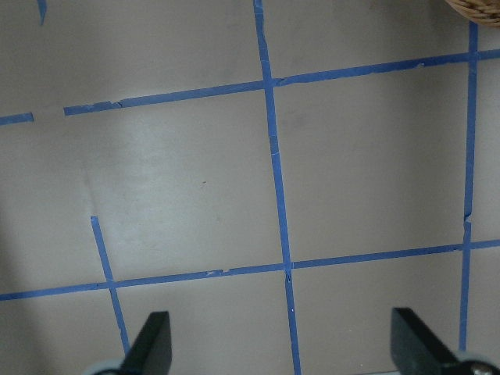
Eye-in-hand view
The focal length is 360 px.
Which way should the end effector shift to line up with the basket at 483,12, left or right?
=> right
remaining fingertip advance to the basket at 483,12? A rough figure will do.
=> 0.20 m
